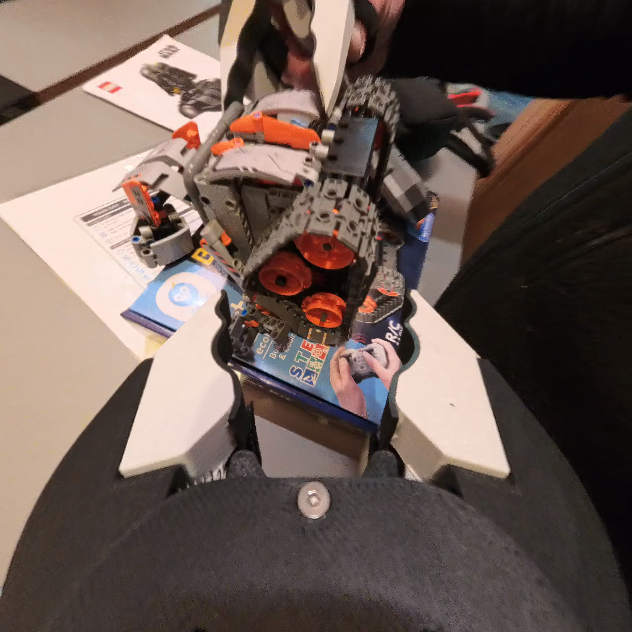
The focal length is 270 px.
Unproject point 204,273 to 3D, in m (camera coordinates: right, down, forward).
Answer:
(-0.097, -0.037, 0.229)

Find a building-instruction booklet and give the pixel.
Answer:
[143, 85]

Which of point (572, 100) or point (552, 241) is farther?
point (572, 100)

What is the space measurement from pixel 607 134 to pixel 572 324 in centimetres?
13.8

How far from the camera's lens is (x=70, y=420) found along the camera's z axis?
0.213 meters

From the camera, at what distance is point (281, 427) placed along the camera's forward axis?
0.249m

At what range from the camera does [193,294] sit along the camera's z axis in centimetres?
22.0

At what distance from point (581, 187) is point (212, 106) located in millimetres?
463

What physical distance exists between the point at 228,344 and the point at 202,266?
0.152 m

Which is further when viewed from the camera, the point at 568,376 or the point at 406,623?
the point at 568,376

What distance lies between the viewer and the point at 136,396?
7.4cm

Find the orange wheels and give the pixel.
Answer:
[283, 277]

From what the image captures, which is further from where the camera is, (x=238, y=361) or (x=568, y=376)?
(x=238, y=361)

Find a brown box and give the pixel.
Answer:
(513,164)

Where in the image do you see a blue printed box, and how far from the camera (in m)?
(342,376), 0.222 m

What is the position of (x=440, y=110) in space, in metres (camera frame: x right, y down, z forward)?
(0.184, -0.304, 0.392)

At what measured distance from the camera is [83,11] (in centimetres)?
41.7

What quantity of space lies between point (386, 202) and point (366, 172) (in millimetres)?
168

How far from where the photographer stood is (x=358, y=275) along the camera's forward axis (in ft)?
0.470

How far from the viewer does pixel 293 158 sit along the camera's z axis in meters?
0.143

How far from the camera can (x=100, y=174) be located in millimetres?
308
